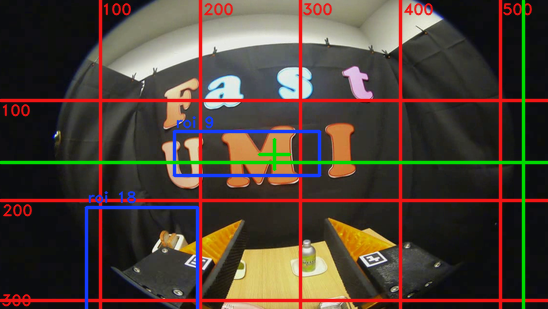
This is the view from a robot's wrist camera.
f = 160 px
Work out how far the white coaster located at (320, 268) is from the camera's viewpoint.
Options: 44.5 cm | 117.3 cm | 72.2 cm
44.5 cm

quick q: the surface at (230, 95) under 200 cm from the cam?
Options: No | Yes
Yes

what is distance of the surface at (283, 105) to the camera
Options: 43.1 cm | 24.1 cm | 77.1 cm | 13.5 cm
77.1 cm

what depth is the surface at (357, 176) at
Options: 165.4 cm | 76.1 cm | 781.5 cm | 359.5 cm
76.1 cm

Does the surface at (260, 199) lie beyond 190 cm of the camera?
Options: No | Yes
No

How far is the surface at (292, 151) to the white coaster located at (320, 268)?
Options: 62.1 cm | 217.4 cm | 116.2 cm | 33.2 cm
62.1 cm

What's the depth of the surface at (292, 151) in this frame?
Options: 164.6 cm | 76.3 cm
76.3 cm

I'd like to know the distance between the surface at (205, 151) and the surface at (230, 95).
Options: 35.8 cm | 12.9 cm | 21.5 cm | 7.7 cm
35.8 cm

